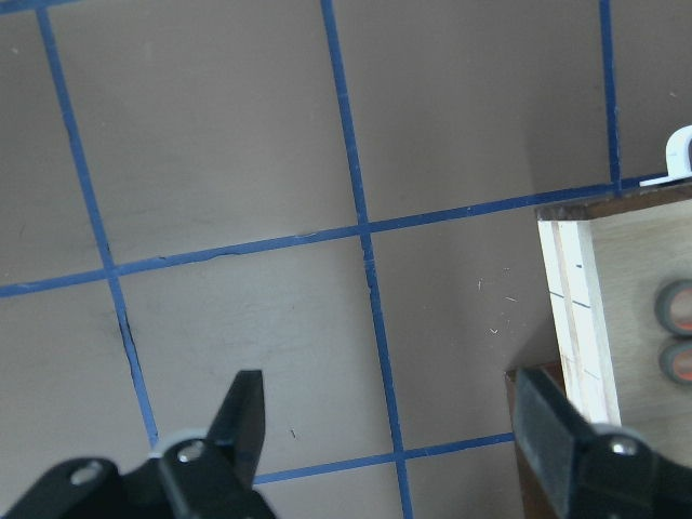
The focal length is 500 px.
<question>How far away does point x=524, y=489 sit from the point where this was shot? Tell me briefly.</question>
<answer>Roughly 49.8 centimetres from the viewpoint.</answer>
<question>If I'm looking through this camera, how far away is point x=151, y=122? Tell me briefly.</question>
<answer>The depth is 44.6 centimetres.</answer>
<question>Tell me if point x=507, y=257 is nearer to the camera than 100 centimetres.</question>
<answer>Yes</answer>
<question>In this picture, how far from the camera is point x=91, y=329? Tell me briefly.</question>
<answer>Roughly 46.8 centimetres from the viewpoint.</answer>
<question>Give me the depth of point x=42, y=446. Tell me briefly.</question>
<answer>I'd estimate 48.1 centimetres.</answer>
